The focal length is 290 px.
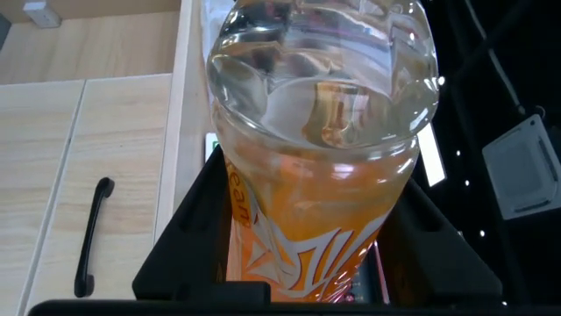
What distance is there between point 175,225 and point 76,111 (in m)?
0.43

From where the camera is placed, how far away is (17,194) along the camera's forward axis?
14.57 inches

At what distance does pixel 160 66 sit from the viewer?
1049 mm

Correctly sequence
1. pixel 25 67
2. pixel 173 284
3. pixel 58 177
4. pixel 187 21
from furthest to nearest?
pixel 25 67
pixel 187 21
pixel 58 177
pixel 173 284

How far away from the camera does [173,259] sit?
2.84 inches

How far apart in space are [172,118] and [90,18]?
3.698 ft

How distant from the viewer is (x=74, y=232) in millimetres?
340

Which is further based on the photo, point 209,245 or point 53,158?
point 53,158

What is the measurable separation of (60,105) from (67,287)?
0.26 metres

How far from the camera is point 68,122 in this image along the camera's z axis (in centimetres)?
40.6

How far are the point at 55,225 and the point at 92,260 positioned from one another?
0.231 ft

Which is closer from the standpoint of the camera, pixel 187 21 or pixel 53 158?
pixel 53 158

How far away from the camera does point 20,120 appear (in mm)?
419

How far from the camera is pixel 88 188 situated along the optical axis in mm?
361

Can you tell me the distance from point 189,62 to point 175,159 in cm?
16.3

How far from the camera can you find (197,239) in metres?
0.08

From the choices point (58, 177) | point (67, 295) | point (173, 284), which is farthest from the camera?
point (58, 177)

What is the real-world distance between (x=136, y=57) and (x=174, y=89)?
82.4cm

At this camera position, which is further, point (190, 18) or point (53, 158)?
point (190, 18)

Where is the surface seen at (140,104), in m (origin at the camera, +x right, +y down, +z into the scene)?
(-0.196, -0.074, 0.403)

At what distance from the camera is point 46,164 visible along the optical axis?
0.38m

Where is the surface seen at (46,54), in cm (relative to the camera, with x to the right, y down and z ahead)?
(-91.1, -40.0, 111.1)

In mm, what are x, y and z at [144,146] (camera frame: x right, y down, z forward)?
(-178, -15, 376)
